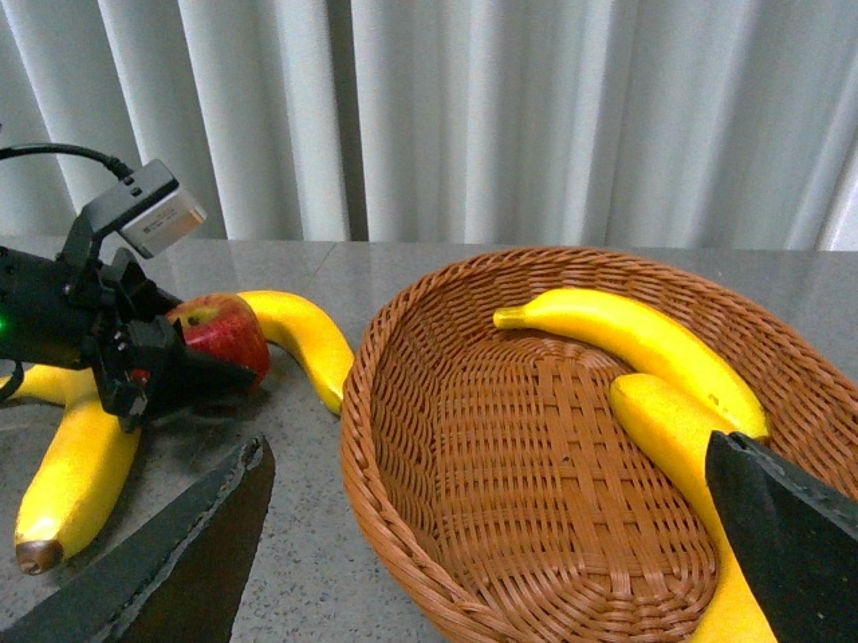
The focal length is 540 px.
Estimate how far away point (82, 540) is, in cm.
24.5
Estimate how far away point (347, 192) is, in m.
0.616
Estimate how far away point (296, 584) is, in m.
0.244
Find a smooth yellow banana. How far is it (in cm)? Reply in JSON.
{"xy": [292, 322], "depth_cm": 38.5}
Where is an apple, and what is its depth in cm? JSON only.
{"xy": [221, 327], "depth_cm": 33.1}
